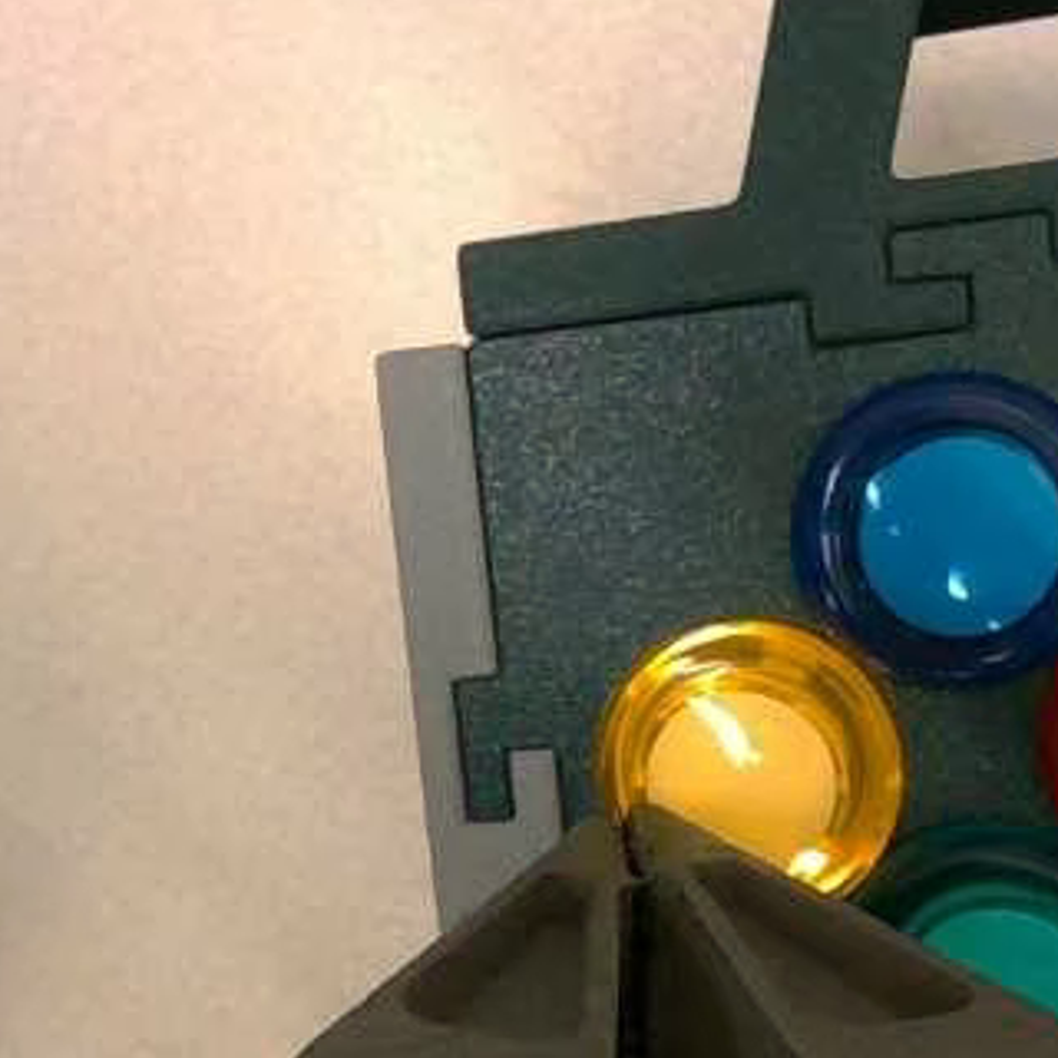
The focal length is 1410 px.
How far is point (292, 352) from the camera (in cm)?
24.6
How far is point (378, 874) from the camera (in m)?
0.252
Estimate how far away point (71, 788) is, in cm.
26.1
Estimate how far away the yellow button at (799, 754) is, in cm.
14.9
